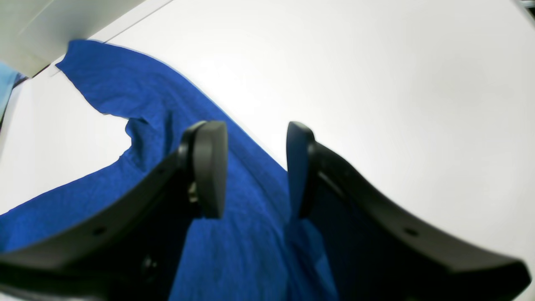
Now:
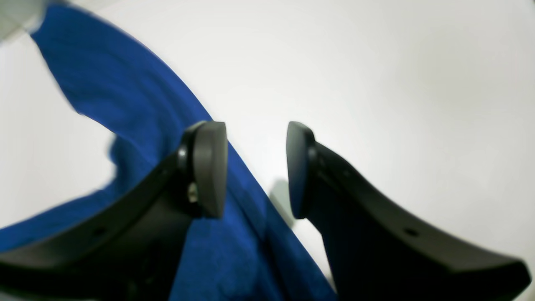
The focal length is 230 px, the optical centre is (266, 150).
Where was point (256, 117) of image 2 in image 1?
[233, 82]
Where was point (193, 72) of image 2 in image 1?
[185, 63]
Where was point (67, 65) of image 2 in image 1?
[88, 80]
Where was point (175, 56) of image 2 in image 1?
[172, 56]
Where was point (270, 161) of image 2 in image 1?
[245, 109]
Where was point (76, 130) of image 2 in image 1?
[96, 123]
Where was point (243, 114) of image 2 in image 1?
[223, 82]
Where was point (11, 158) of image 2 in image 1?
[43, 155]
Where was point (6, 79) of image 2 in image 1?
[38, 101]
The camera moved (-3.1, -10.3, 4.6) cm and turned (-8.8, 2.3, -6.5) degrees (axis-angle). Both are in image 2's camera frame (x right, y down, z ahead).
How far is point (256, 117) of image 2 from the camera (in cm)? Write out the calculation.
Match in image 1: (233, 82)
Lens distortion: small
Without the rotation = (233, 82) rotated by (8.8, -2.3, 6.5) degrees = (232, 37)
Disparity in y = 37 − 117 = -80 px
Pixels from centre = 37 − 150 = -113 px
Depth = (focal length × move down − pixels from centre × move ahead) / disparity = (230 × (-10.3) − (-113) × 4.6) / (-80) = (-2369 − (-519.8)) / (-80) = -1849.2 / (-80) = 23.1 cm
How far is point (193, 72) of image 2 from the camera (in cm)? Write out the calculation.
Match in image 1: (185, 63)
Lens distortion: small
Without the rotation = (185, 63) rotated by (8.8, -2.3, 6.5) degrees = (181, 8)
Disparity in y = 8 − 72 = -64 px
Pixels from centre = 8 − 150 = -142 px
Depth = (focal length × move down − pixels from centre × move ahead) / disparity = (230 × (-10.3) − (-142) × 4.6) / (-64) = (-2369 − (-653.2)) / (-64) = -1715.8 / (-64) = 26.8 cm
